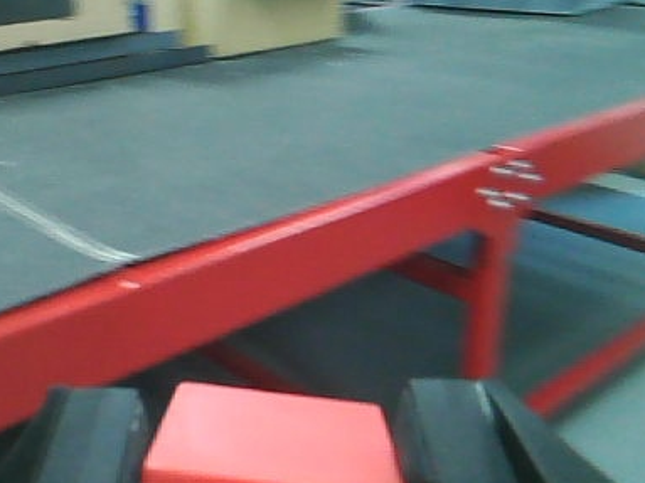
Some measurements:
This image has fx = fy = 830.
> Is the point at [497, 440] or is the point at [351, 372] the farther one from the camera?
The point at [351, 372].
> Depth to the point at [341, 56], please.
The point at [341, 56] sits about 1.84 metres away.
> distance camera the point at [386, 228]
The point at [386, 228] sits about 1.04 metres away.
